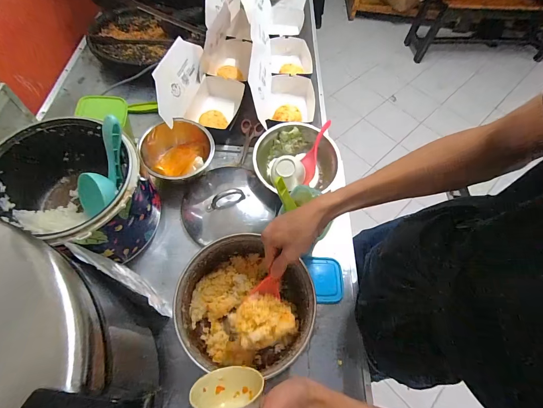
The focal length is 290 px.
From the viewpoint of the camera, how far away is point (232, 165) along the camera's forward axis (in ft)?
2.49

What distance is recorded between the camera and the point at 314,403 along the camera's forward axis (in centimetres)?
35.9

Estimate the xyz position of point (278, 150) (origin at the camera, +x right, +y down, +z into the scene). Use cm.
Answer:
(1.7, -14.2, 75.9)

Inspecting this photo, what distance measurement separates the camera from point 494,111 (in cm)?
215.5

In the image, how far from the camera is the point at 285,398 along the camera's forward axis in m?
0.35

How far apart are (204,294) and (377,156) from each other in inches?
65.64

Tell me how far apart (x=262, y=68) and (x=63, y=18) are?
2.434ft

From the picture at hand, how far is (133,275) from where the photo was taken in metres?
0.52

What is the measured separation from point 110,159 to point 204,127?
26.2cm

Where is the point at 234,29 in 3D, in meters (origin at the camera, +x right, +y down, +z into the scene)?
(-0.121, -0.567, 0.920)

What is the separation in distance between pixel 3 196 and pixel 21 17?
0.74 meters

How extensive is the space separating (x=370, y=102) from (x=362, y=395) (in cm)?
205.1

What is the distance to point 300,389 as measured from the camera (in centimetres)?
36.7

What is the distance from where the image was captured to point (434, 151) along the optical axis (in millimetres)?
396

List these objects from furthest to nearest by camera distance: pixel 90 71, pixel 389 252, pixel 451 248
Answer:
pixel 90 71 → pixel 389 252 → pixel 451 248

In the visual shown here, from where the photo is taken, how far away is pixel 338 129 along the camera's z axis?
203.2 cm

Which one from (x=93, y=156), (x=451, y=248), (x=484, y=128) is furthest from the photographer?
(x=93, y=156)

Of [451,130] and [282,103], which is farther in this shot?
[451,130]

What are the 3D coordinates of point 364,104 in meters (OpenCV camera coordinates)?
(0.694, -0.747, 2.148)

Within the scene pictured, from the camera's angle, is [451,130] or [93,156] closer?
[93,156]

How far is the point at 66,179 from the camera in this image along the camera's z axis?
1.980 feet

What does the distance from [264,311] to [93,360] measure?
9.17 inches
